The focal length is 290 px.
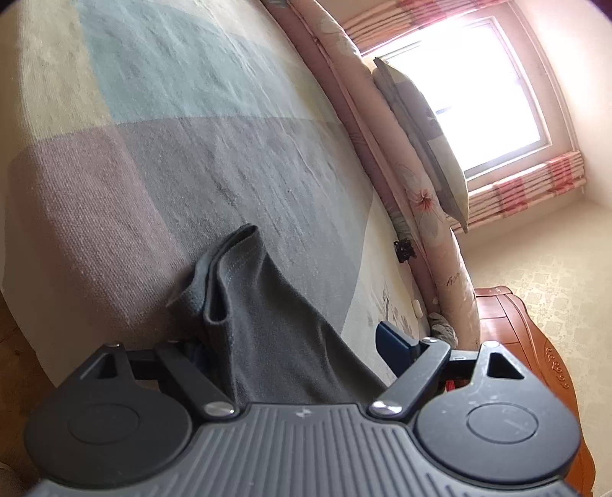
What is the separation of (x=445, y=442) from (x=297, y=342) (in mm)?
157

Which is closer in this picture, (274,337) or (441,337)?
(274,337)

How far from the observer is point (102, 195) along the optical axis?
4.34 inches

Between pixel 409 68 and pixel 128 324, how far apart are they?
2891mm

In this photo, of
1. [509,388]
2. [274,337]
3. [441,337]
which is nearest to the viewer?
[509,388]

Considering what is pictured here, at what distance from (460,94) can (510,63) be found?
74.4 centimetres

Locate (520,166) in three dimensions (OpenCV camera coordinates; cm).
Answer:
(210.4, -88.9, 206.6)

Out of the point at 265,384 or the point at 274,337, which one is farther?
the point at 274,337

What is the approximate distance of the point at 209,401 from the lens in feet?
0.210

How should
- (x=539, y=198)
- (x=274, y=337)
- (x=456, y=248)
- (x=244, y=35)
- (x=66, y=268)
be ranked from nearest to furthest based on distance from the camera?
(x=66, y=268)
(x=274, y=337)
(x=244, y=35)
(x=456, y=248)
(x=539, y=198)

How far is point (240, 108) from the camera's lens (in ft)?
0.865

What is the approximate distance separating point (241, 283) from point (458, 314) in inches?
43.97

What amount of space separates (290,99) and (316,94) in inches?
12.05

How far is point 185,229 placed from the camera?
15.5cm

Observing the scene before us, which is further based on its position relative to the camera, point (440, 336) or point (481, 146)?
point (481, 146)

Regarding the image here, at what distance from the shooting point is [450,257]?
955mm

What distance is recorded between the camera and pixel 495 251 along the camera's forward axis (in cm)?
228.4

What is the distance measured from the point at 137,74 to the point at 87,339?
0.176 metres

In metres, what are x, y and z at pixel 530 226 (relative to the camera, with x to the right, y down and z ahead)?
(2.332, -0.320, 2.221)

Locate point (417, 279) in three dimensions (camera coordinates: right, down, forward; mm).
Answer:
(440, 82, 1034)

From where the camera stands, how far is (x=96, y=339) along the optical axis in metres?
0.092

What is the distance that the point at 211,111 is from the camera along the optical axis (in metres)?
0.215

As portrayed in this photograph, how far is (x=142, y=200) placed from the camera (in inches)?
5.20
